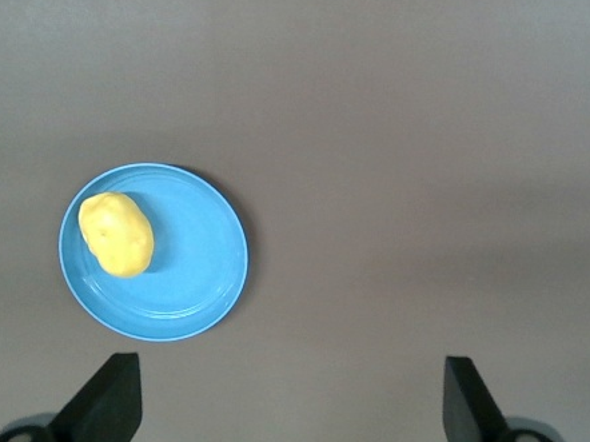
**How long is the potato in reality? Report lengths in mm.**
90

**Do you know how wide the potato is? Report lengths in mm.**
63

**If I drew a straight line from the plate at (188, 259) to the potato at (116, 233), how long would it be? Report lengths in mm.**
87

